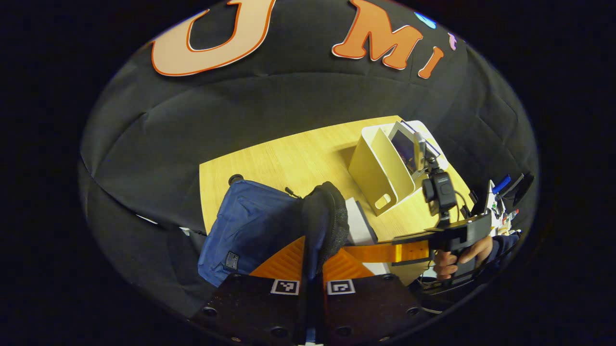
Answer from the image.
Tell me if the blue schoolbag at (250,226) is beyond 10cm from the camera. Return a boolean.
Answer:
True
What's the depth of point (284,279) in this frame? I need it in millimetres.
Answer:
I'd say 71mm.
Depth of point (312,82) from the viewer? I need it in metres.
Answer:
Approximately 0.374m.
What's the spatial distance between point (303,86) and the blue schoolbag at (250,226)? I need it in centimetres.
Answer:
Approximately 45.1cm.
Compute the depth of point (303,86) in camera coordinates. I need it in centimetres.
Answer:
Its depth is about 37.9cm.
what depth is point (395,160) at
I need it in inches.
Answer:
About 15.7in.
